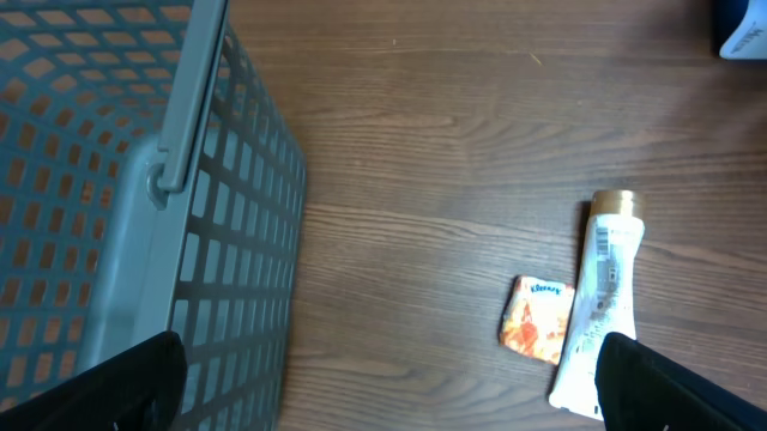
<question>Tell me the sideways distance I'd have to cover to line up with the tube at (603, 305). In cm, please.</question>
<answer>Probably 19.9 centimetres right.</answer>
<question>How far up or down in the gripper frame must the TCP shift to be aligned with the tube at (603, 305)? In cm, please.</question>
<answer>The up/down move of the end effector in its own frame that lines it up with the tube at (603, 305) is 15.7 centimetres down.</answer>
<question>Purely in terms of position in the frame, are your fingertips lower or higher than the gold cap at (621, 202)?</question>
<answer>In the frame, the fingertips appear lower than the gold cap at (621, 202).</answer>
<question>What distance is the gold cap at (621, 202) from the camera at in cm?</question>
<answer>35.8 centimetres.</answer>
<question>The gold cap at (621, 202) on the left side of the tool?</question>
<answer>no</answer>
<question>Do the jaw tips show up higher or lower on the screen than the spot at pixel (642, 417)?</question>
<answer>In the photo, the jaw tips appear higher than the spot at pixel (642, 417).</answer>
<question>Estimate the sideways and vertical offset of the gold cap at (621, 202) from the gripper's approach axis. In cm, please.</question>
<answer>Move the gripper 21.8 centimetres right and 7.4 centimetres down.</answer>
